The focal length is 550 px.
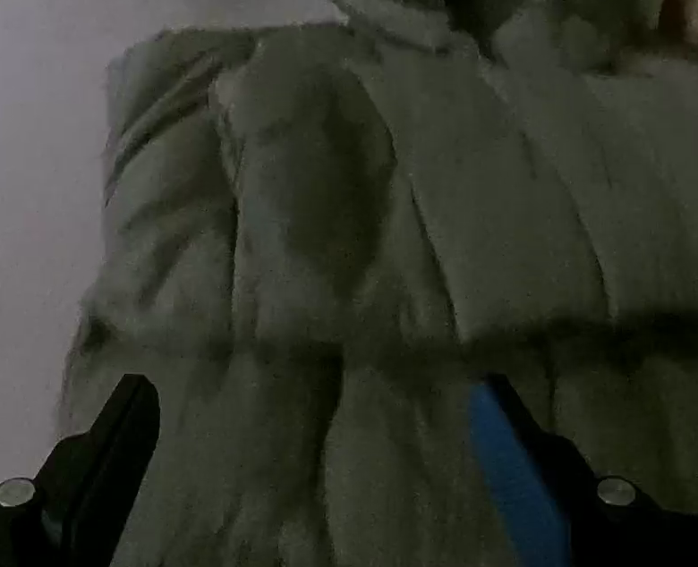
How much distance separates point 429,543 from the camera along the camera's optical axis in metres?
0.169

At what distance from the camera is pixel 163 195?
0.204 m

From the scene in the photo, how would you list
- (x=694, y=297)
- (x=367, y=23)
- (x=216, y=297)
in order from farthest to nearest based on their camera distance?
(x=367, y=23) > (x=694, y=297) > (x=216, y=297)

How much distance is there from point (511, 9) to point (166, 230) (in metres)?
0.323

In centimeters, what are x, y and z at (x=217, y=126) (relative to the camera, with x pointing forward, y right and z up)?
(22.1, -5.5, 6.6)

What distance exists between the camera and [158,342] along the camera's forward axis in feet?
0.618

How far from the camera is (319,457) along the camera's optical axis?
0.595ft

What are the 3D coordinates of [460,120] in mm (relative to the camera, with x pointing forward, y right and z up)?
(231, 50, 71)

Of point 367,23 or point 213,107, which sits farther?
point 367,23

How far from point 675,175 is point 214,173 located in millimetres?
226

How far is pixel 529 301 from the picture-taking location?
20.1cm

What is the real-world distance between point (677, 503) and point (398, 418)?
0.446ft

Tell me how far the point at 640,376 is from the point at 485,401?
166mm

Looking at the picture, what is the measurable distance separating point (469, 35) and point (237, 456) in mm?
329

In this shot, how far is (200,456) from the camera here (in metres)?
0.169

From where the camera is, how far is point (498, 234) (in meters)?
0.207

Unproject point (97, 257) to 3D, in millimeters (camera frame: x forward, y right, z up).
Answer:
(241, -118, 11)

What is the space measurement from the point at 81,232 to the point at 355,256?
0.477 feet

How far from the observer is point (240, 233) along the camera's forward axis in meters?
0.199

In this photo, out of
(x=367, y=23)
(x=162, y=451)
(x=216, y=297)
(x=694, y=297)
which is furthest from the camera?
(x=367, y=23)

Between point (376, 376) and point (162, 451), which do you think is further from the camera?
point (376, 376)

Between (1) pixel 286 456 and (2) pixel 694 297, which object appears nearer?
(1) pixel 286 456

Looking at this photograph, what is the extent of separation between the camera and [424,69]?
0.249 m
